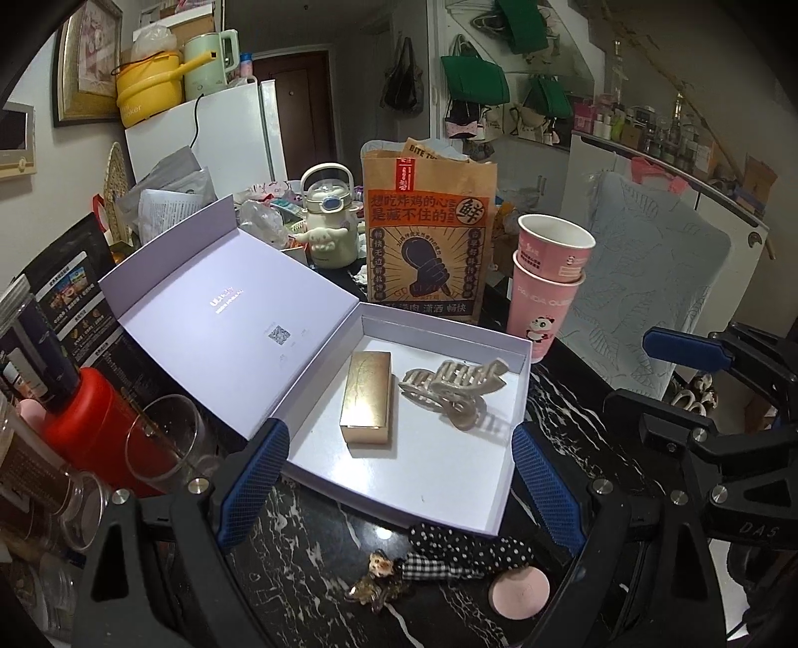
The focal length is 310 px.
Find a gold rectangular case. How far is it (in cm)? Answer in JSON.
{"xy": [367, 402], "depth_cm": 29.4}
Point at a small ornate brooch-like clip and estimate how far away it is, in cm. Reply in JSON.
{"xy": [379, 581], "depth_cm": 18.0}
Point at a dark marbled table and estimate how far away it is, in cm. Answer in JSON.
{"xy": [589, 399], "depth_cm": 32.7}
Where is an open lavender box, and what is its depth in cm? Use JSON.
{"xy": [474, 490], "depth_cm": 25.8}
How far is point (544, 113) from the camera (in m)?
1.668
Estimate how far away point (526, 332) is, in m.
0.340
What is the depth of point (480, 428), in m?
0.308
